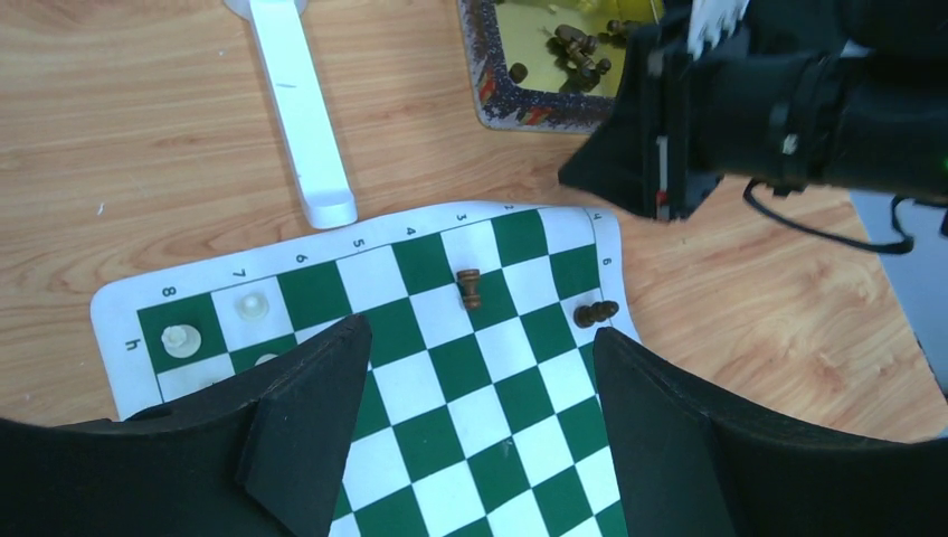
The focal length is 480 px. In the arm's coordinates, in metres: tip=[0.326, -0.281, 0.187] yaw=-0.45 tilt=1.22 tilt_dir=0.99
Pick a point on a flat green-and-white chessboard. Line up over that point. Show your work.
Flat green-and-white chessboard: pixel (509, 397)
Where the gripper would land: (383, 382)
Offset right in the image ≈ 0.088 m
Offset up in the image ≈ -0.004 m
Image right, in the arm's axes = (cos(yaw), sin(yaw)) = (cos(-0.45), sin(-0.45)) = (0.900, -0.435)
Image up, in the arm's axes = (-sin(yaw), cos(yaw)) = (0.435, 0.900)
Move = offset right * image right + offset up * image up = 0.088 * (0.900, -0.435) + (-0.004) * (0.435, 0.900) = (0.077, -0.042) m
New position = tip + move = (0.326, -0.281) + (0.077, -0.042) = (0.403, -0.323) m
Distance to move = sqrt(0.077^2 + (-0.042)^2) = 0.088 m
Lined up before the move (within 0.02 m)? 0.088 >= 0.02, so no
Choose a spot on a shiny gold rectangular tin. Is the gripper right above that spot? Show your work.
Shiny gold rectangular tin: pixel (525, 34)
Where the gripper would land: (383, 382)
Offset right in the image ≈ 0.094 m
Offset up in the image ≈ 0.301 m
Image right, in the arm's axes = (cos(yaw), sin(yaw)) = (cos(-0.45), sin(-0.45)) = (0.900, -0.435)
Image up, in the arm's axes = (-sin(yaw), cos(yaw)) = (0.435, 0.900)
Move = offset right * image right + offset up * image up = 0.094 * (0.900, -0.435) + 0.301 * (0.435, 0.900) = (0.216, 0.230) m
New position = tip + move = (0.326, -0.281) + (0.216, 0.230) = (0.542, -0.051) m
Distance to move = sqrt(0.216^2 + 0.230^2) = 0.316 m
Lined up (within 0.02 m)? 0.316 >= 0.02, so no
